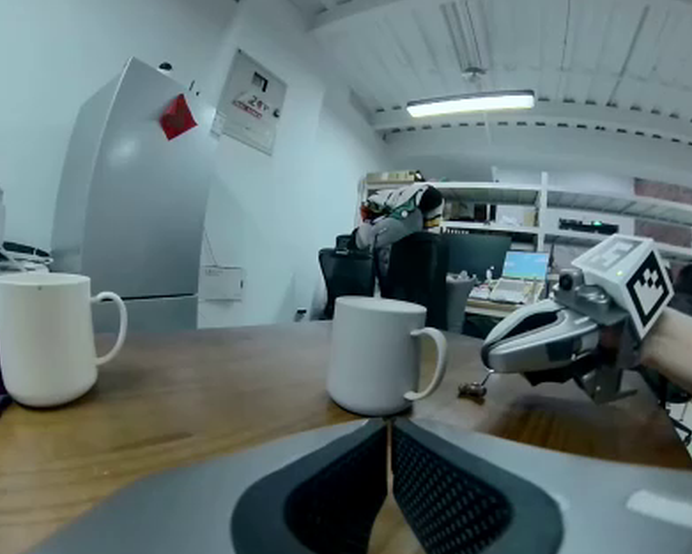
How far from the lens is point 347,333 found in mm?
231

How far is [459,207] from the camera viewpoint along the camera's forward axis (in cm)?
308.3

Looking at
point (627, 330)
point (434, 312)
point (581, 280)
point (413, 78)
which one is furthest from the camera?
point (413, 78)

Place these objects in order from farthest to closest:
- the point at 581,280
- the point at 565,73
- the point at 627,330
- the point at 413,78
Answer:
the point at 413,78
the point at 565,73
the point at 581,280
the point at 627,330

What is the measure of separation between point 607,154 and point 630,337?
3.384 m

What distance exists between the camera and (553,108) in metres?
1.988

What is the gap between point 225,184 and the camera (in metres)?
1.567

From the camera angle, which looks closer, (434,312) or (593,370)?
(593,370)

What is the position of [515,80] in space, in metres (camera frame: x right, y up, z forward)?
(1.490, 1.913, 1.884)

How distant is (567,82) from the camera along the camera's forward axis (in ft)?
5.361

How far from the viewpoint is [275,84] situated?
1.701 m

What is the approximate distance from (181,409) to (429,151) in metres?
3.593

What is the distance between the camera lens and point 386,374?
21.9 cm

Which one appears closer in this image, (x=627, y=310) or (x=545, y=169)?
(x=627, y=310)

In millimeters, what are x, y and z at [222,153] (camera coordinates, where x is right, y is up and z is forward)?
(-753, 732, 1515)

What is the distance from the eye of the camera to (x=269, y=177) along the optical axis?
1.825m

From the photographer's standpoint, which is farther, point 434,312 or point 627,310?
point 434,312

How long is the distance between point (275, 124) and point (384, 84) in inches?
56.97

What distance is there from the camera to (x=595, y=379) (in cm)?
16.5

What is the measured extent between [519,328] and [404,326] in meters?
0.121

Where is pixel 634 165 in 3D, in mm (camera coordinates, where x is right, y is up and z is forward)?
(2994, 1307, 1739)

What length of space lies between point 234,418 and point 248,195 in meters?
1.725

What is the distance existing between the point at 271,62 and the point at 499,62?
187.2 centimetres
